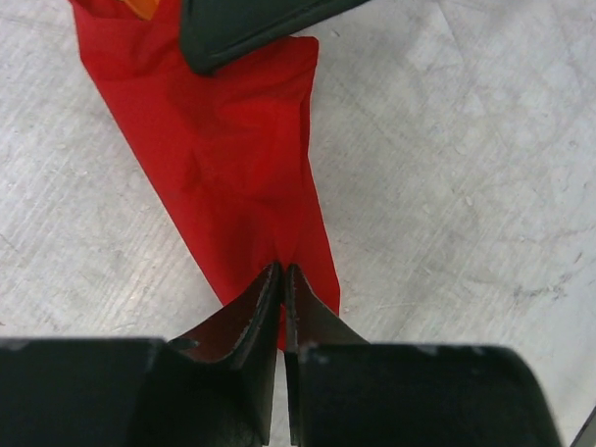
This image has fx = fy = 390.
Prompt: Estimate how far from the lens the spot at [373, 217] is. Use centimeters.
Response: ~18.1 cm

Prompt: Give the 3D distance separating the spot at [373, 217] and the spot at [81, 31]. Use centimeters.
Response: ~14.5 cm

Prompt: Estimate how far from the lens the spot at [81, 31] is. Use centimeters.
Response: ~15.2 cm

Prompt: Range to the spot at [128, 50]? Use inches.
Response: ~5.8 in

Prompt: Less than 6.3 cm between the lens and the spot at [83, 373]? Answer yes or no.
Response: Yes

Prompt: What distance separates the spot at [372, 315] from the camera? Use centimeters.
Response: ~18.3 cm

